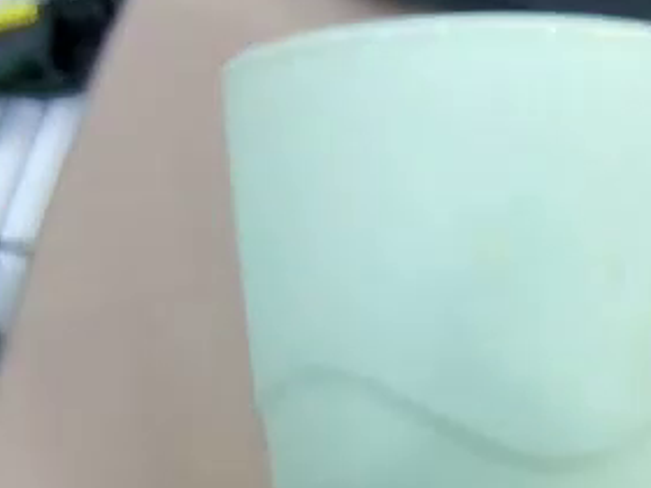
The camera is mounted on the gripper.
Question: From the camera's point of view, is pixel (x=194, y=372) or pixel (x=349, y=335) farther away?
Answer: Pixel (x=194, y=372)

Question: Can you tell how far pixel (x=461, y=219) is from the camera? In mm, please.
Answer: 90 mm

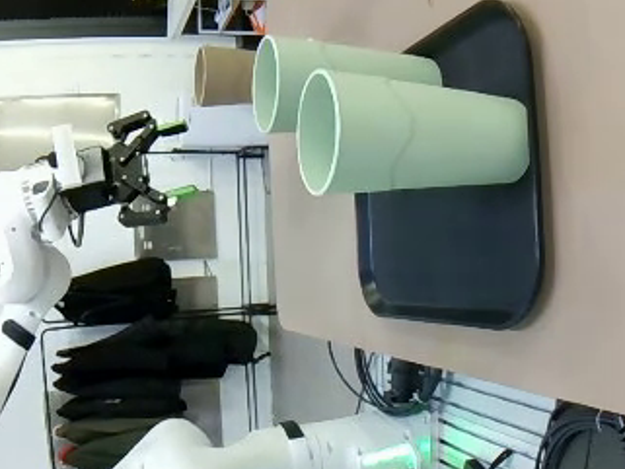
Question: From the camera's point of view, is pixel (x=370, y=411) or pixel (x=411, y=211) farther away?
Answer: Pixel (x=370, y=411)

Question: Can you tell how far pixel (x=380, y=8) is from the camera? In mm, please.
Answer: 761 mm

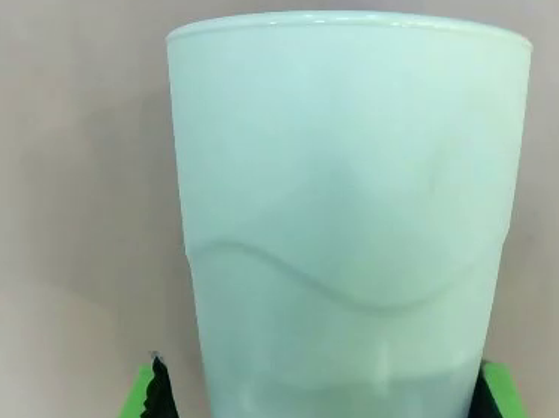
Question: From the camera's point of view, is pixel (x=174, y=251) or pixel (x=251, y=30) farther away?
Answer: Pixel (x=174, y=251)

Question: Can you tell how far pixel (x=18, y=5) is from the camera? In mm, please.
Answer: 188 mm

